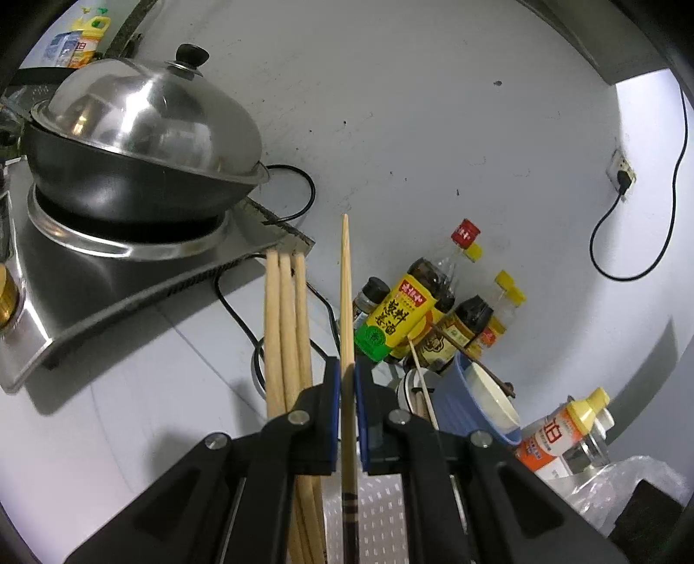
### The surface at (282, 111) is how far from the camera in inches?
15.8 in from the camera.

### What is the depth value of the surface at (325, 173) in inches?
The surface at (325, 173) sits about 17.1 in away.

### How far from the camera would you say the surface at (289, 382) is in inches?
4.0 in.

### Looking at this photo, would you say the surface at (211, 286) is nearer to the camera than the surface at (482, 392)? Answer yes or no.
no

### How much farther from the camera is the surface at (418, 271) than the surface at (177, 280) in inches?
Estimated 5.9 in.

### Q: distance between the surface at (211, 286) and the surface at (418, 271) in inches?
Approximately 11.1 in.

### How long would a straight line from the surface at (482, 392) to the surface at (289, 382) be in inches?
Looks like 10.8 in.

